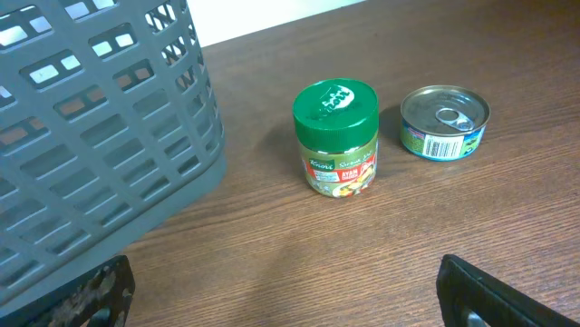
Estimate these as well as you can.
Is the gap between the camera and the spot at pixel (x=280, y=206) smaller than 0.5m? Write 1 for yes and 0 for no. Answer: 1
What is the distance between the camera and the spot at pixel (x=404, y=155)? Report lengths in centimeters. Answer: About 28.8cm.
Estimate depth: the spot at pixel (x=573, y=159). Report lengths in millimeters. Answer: About 249mm.
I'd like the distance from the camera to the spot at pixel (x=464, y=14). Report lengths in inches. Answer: About 18.0in.
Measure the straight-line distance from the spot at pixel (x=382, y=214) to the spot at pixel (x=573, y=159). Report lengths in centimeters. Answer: About 17.0cm.
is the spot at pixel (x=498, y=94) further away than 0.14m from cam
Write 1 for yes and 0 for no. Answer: 1
